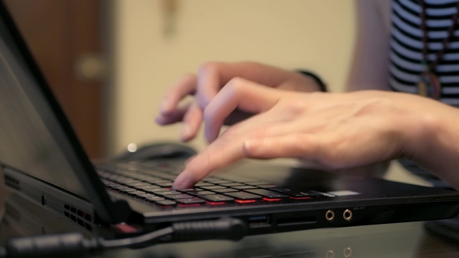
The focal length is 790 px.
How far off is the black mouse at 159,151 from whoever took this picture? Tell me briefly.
Close to 84.6 cm.
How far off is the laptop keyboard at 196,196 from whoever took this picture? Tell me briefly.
Close to 46.3 cm.
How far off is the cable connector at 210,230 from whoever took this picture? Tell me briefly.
Close to 40.3 cm.
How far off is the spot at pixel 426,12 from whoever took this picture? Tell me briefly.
Close to 82.0 cm.
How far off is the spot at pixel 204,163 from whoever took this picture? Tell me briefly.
Close to 50.0 cm.
